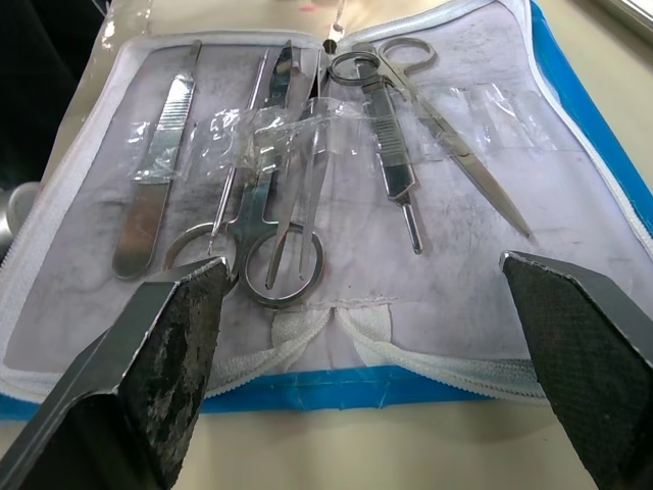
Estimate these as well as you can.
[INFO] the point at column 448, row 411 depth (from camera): 94 mm
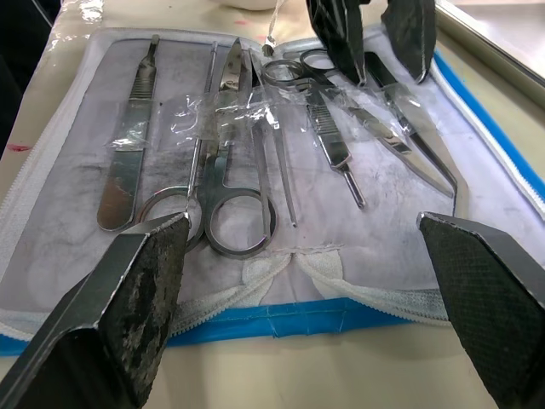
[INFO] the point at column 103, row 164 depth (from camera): 123 mm
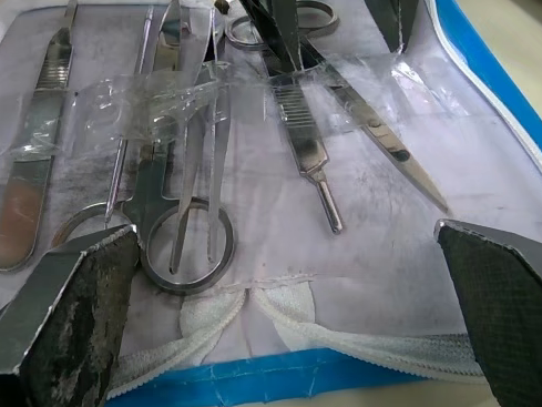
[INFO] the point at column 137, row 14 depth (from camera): 178 mm
